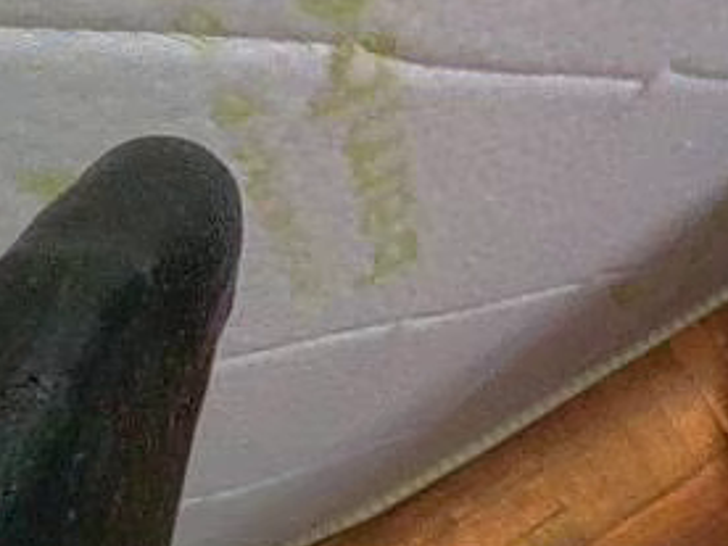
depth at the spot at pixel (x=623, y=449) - 620 mm.
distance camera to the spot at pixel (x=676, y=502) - 610 mm.
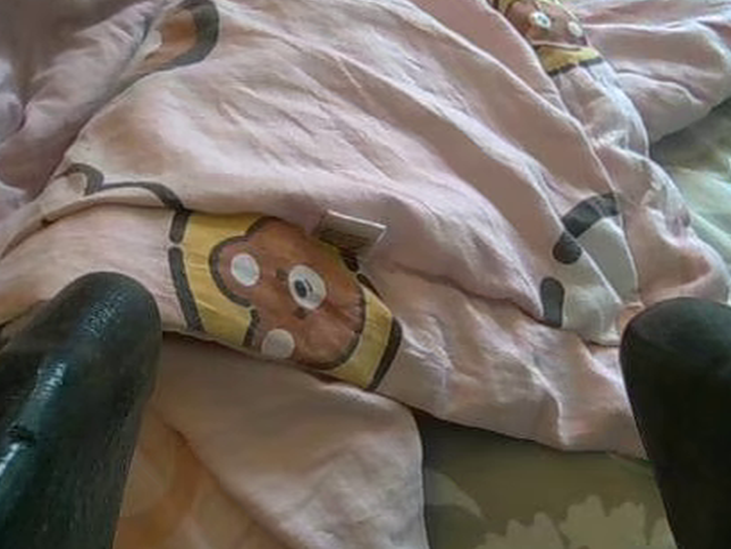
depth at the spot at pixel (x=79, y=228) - 203 mm.
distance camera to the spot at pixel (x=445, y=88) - 301 mm.
